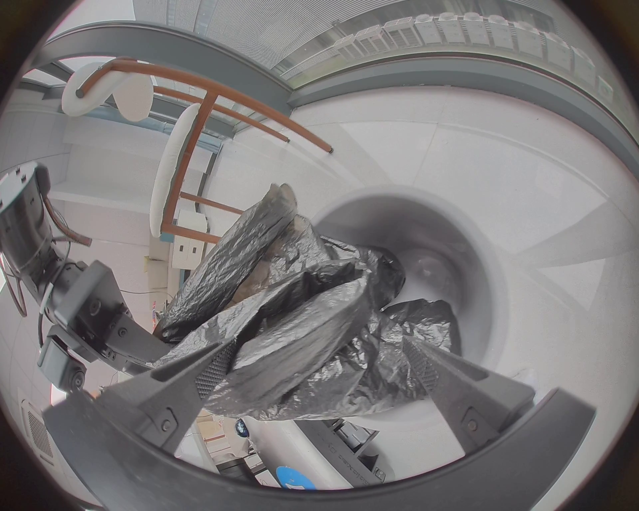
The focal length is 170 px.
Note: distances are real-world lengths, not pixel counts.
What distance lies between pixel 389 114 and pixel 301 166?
1.165 feet

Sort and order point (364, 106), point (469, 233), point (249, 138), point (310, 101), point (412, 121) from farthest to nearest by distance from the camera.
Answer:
point (249, 138) > point (310, 101) > point (364, 106) > point (412, 121) > point (469, 233)

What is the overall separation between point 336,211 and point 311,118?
68.8 centimetres

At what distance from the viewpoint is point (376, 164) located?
0.39 meters

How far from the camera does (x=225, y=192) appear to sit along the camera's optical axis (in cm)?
133.8

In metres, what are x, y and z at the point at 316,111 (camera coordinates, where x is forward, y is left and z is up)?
(0.595, 0.017, 0.607)

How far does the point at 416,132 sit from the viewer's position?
1.051 ft

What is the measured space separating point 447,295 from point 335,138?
54.3cm

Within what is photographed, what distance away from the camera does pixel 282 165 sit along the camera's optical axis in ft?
2.32

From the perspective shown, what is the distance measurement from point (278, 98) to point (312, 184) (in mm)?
550

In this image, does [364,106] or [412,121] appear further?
[364,106]

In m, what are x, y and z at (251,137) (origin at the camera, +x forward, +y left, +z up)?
(1.122, 0.533, 0.918)

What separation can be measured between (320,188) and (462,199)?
0.39m

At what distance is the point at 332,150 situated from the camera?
50.1 cm

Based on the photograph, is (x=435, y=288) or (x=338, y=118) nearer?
(x=435, y=288)

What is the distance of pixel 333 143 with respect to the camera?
503 millimetres

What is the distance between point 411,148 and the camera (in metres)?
0.33

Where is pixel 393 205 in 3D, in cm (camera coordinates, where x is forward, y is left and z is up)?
(14.9, -6.8, 4.7)

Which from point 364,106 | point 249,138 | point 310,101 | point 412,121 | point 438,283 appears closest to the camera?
point 438,283

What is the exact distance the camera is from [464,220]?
93mm

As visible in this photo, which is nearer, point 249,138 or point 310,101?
point 310,101

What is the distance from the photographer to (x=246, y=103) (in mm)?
307

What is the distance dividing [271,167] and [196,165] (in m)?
2.30
